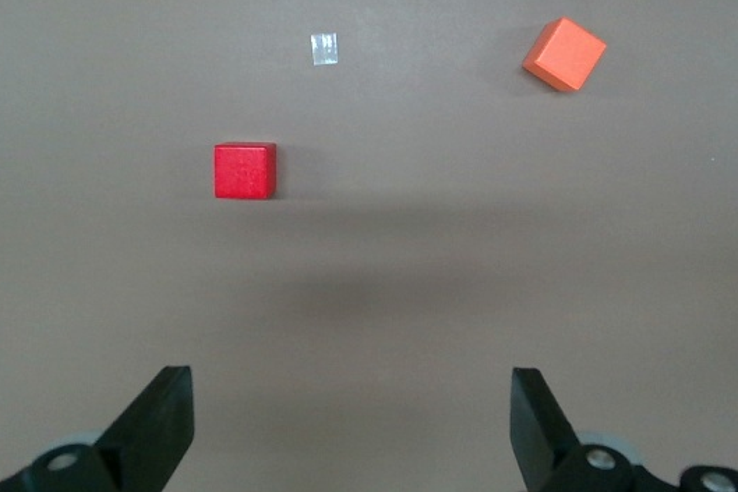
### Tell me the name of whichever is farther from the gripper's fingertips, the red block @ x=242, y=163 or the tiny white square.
The tiny white square

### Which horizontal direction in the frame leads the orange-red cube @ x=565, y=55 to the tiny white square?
Left

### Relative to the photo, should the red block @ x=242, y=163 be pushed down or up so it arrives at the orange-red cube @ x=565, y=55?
Up

